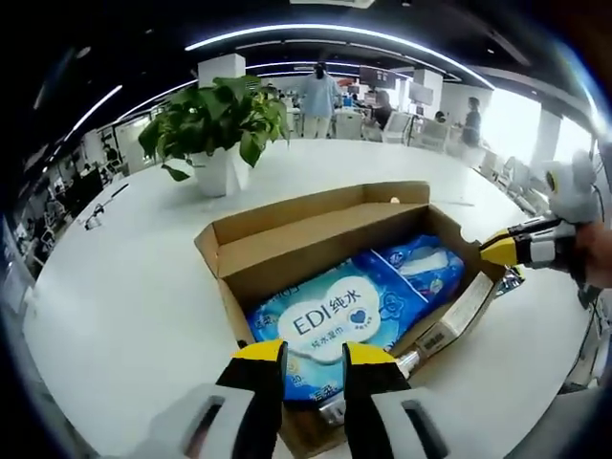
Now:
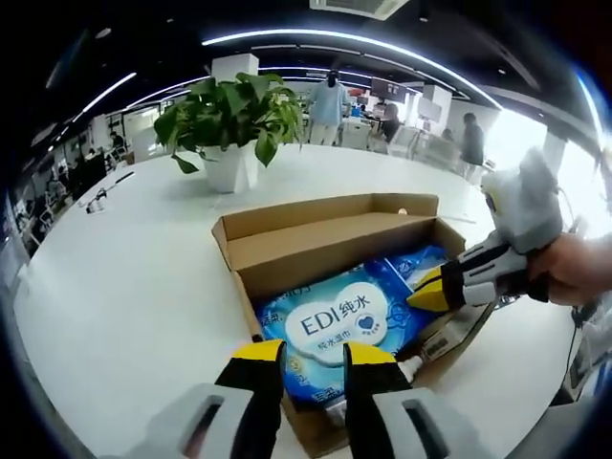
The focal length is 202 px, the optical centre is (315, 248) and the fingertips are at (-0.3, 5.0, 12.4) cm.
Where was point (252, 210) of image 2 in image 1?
[243, 213]
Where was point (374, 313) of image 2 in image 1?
[366, 306]
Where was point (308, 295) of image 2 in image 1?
[297, 296]
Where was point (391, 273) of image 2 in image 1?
[381, 265]
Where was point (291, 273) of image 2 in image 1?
[280, 274]
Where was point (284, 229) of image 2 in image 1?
[274, 229]
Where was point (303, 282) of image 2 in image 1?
[292, 282]
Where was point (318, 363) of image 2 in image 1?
[314, 362]
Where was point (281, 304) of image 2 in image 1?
[272, 306]
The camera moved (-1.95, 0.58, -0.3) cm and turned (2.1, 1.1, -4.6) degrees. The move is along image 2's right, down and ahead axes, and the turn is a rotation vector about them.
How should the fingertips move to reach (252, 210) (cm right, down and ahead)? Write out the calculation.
In image 1: (243, 213)
Lens distortion: too large to triangulate
Depth ≈ 29.8 cm
Right of the camera ≈ -9.7 cm
Down from the camera ≈ -5.9 cm
From the fingertips = (right, down, depth) - fingertips = (-9.7, -5.9, 29.8) - (-0.3, 5.0, 12.4) = (-9.4, -10.9, 17.4) cm
Between the fingers? no
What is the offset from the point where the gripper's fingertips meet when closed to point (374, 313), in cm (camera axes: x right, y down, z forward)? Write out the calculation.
In image 1: (366, 306)
Lens distortion: too large to triangulate
Depth ≈ 19.4 cm
Right of the camera ≈ 6.1 cm
Down from the camera ≈ 6.6 cm
From the fingertips = (right, down, depth) - fingertips = (6.1, 6.6, 19.4) - (-0.3, 5.0, 12.4) = (6.4, 1.6, 7.0) cm
Between the fingers? no
